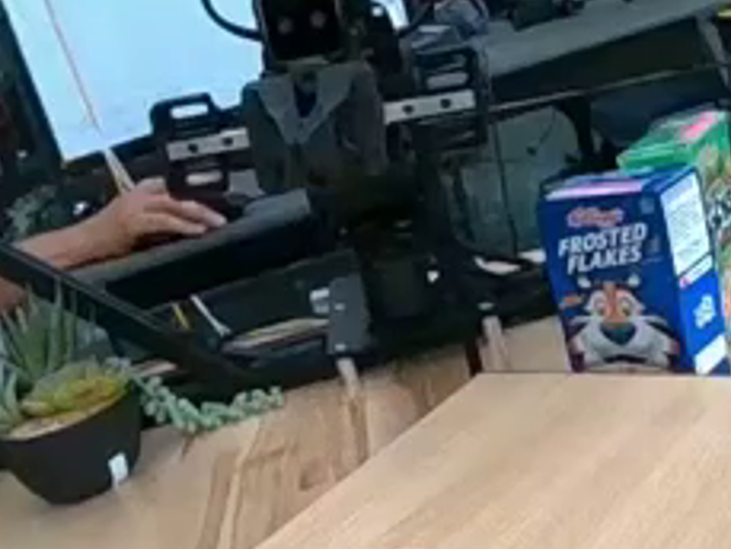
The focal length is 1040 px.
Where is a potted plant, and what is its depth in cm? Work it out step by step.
Position in the image: (52, 400)
Edges: (72, 503), (128, 364)
Size in pixels = sqrt((128 - 72)^2 + (503 - 364)^2) = 150 px
Actual size: about 10.0 cm
Distance = focal length * actual size / size in pixels = 1040 * 10.0 / 150 = 69.3 cm
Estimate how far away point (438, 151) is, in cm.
59.1
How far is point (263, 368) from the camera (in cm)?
77.0
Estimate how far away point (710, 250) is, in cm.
53.3
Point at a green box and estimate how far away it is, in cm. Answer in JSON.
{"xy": [684, 142], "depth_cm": 52.7}
